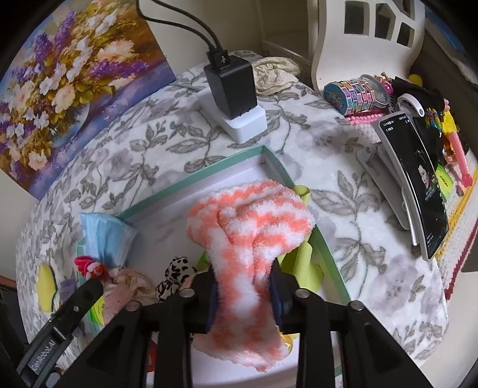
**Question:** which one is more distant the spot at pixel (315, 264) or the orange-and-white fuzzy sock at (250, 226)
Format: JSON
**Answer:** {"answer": "spot at pixel (315, 264)"}

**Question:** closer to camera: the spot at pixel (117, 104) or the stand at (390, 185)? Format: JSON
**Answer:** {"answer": "stand at (390, 185)"}

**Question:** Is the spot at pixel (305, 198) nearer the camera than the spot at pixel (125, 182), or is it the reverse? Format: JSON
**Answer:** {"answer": "spot at pixel (305, 198)"}

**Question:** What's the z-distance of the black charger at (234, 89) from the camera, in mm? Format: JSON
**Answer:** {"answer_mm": 156}

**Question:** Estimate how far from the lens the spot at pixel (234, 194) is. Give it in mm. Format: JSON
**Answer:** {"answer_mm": 138}

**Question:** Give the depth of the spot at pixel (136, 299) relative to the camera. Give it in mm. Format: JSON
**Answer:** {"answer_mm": 142}

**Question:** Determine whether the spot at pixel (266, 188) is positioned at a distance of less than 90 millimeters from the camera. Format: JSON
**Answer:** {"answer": false}

